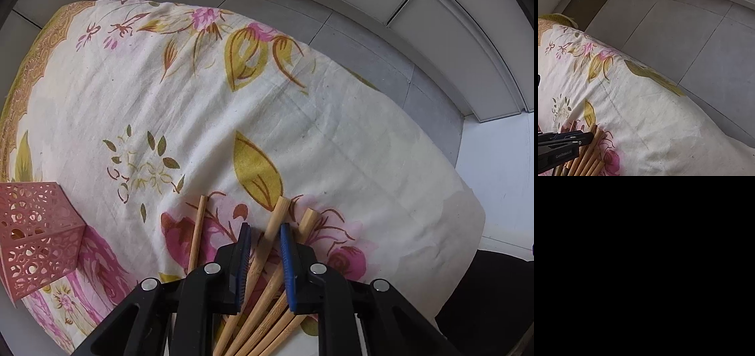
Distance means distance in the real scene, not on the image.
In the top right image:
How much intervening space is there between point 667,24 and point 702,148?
58.7 cm

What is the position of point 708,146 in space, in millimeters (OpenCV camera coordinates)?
(69, 61, 195)

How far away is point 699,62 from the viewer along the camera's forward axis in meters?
0.587

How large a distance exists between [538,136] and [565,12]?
1.148m

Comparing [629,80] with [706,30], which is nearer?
[629,80]

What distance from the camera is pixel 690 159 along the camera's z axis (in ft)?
0.653

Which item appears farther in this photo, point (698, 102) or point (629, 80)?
point (698, 102)

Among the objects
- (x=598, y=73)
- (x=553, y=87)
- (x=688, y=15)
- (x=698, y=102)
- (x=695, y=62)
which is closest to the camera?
(x=598, y=73)

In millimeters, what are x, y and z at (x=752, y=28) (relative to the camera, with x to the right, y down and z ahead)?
(341, -213, 536)

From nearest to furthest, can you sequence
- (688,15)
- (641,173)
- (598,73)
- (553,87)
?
(641,173) < (598,73) < (553,87) < (688,15)

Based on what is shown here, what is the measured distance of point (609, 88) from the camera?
0.964ft

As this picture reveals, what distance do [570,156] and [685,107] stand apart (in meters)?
0.148

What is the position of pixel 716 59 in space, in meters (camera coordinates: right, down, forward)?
(0.214, -0.094, 0.562)

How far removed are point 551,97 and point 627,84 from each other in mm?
204

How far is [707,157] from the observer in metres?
0.191

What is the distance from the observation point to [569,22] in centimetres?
68.0

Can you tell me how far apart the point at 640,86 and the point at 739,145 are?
0.153 m

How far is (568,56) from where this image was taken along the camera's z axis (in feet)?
1.282

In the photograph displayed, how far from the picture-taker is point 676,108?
0.230 m

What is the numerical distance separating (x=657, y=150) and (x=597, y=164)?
0.326 ft

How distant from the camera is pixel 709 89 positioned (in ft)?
1.790

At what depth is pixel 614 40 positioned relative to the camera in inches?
31.61

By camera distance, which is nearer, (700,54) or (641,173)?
(641,173)
